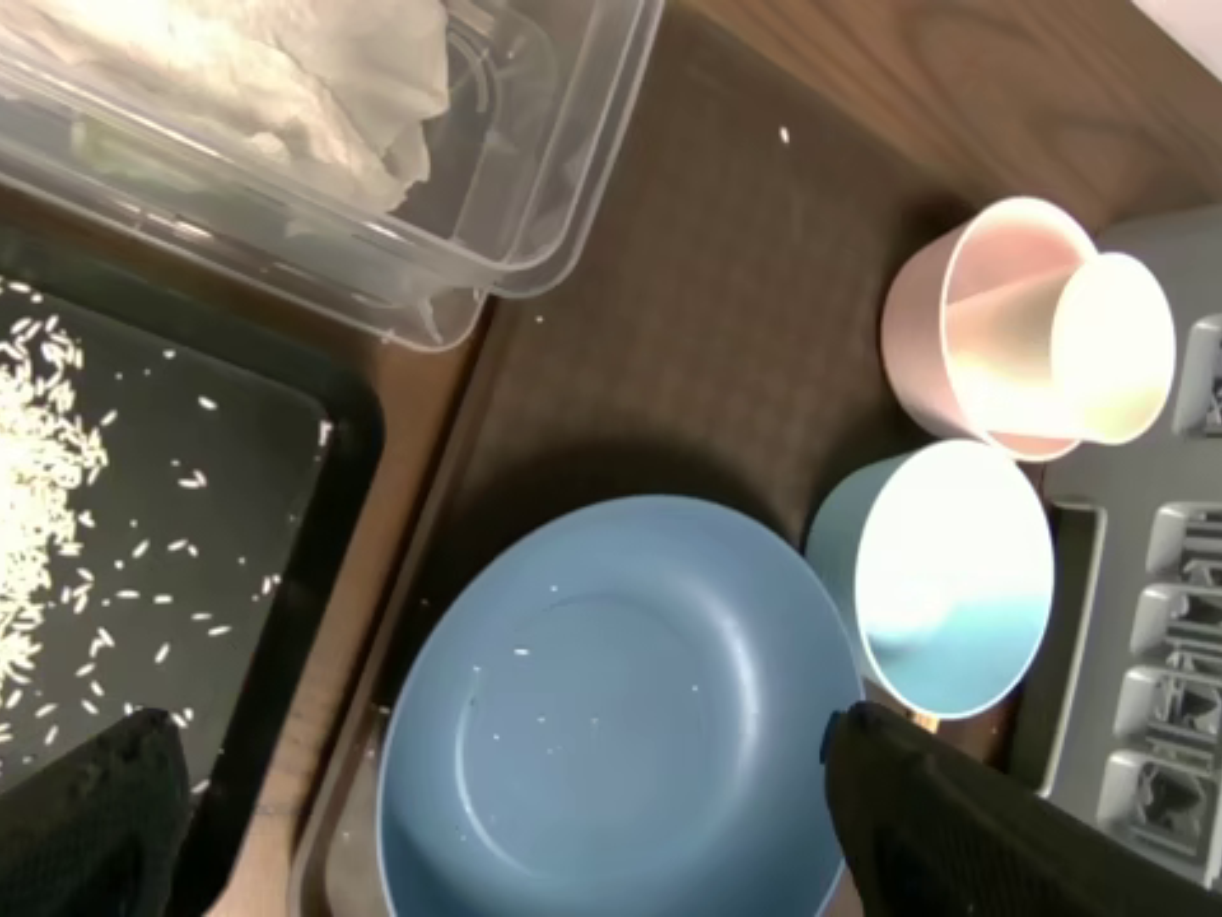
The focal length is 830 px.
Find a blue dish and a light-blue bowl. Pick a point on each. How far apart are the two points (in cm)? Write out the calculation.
Blue dish: pixel (632, 676), depth ≈ 33.9 cm
Light-blue bowl: pixel (933, 546), depth ≈ 39.4 cm
Gap across the image ≈ 16.0 cm
Depth gap = 39.4 - 33.9 = 5.5 cm
Total distance = sqrt(gap across the image^2 + depth gap^2) = sqrt(16.0^2 + 5.5^2) = 16.9 cm
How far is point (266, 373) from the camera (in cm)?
29.2
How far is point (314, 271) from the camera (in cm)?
29.1
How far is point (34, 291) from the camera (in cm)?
26.4
